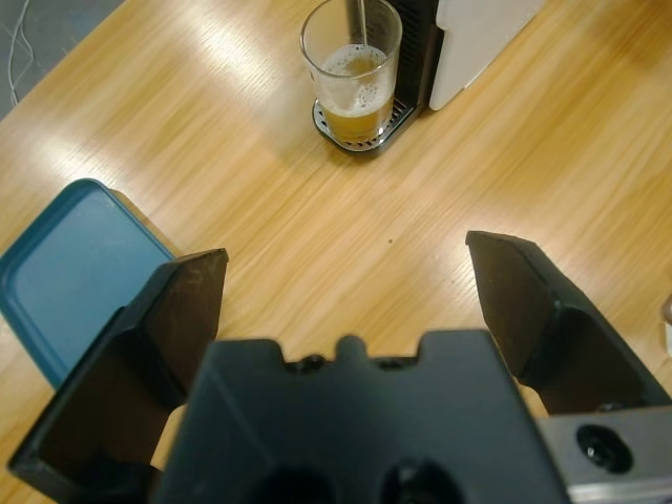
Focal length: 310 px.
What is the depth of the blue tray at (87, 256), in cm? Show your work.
True size ≈ 17.3 cm
Edge pixels: (17, 335), (128, 212)
Size in the image = √((128 - 17)² + (335 - 212)²) = 166 px
Depth = focal length · true size / size in the image = 310 · 17.3 / 166 = 32.3 cm
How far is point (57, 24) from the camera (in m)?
1.395
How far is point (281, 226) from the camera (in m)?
0.316
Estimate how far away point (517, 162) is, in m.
0.303
